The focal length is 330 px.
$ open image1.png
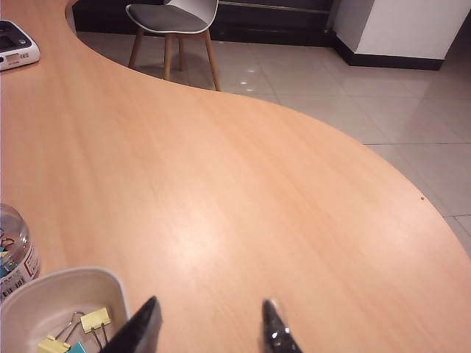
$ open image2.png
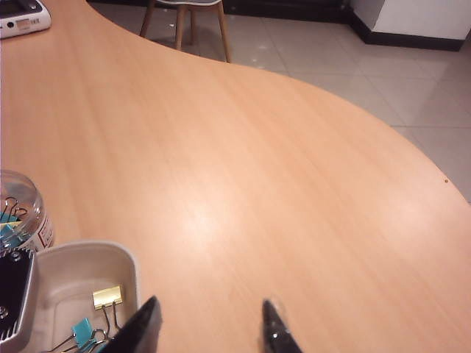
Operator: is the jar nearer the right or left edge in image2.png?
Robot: left
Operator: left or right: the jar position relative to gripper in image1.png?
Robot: left
